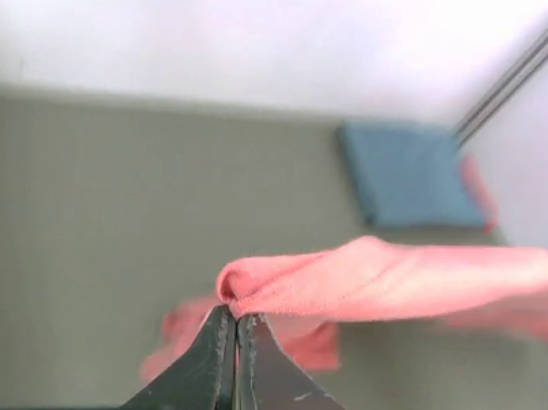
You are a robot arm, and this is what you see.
> For my depth test, please say which of the spot at pixel <124, 369> and the spot at pixel <274, 225> is the farther object.
the spot at pixel <274, 225>
> For my depth test, please say which of the spot at pixel <213, 55> and the spot at pixel <36, 358> is the farther object.
the spot at pixel <213, 55>
> For my depth test, please say which of the spot at pixel <526, 402> and the spot at pixel <48, 233> is the farther object.
the spot at pixel <526, 402>
> In this photo, does the spot at pixel <90, 177> lie less than 1.3 m from the point the shot was taken from? (yes/no)
yes
